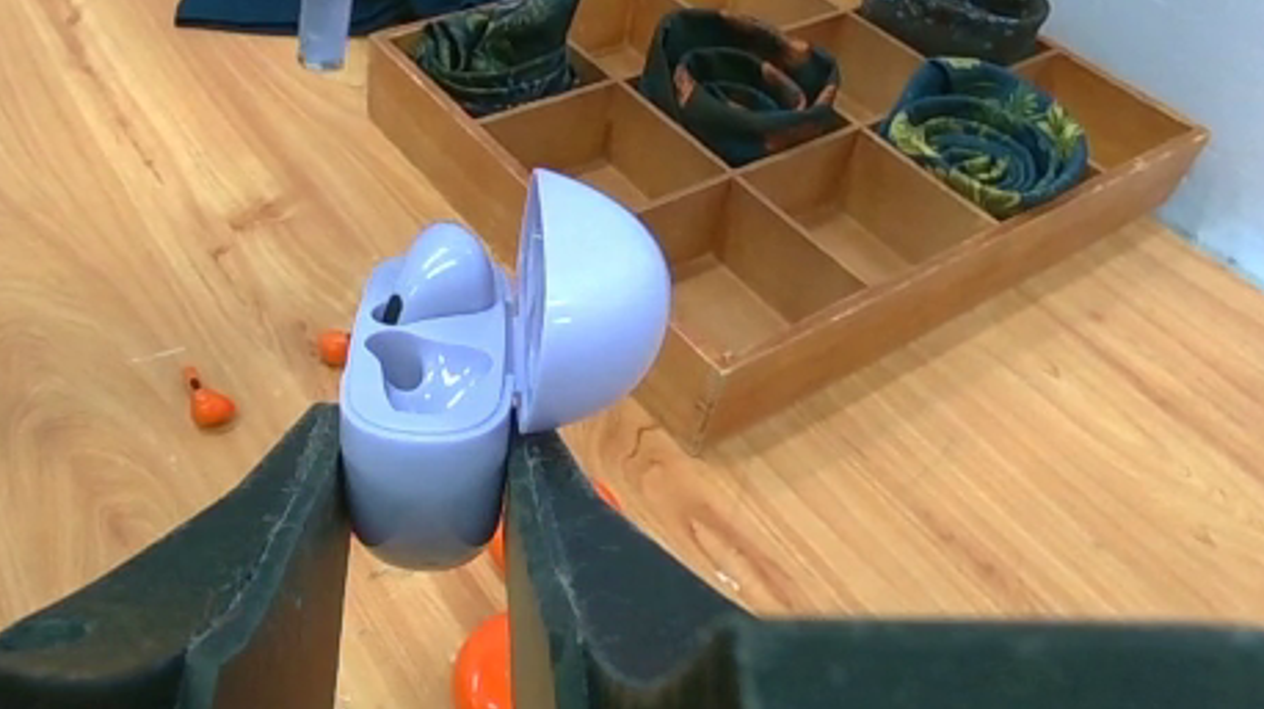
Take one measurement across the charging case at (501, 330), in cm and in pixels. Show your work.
True size ≈ 4.6 cm
Opposite edges: (348, 493), (619, 207)
Size in the image = sqrt((619 - 348)^2 + (493 - 207)^2) = 394 px
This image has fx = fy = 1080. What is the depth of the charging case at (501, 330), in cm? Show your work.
Distance from the camera = focal length * true size / size in the image = 1080 * 4.6 / 394 = 12.6 cm
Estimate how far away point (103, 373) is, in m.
0.423
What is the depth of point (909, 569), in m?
0.390
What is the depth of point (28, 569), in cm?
35.8
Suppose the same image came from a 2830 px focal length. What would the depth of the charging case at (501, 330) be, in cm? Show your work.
Distance from the camera = focal length * true size / size in the image = 2830 * 4.6 / 394 = 33.0 cm
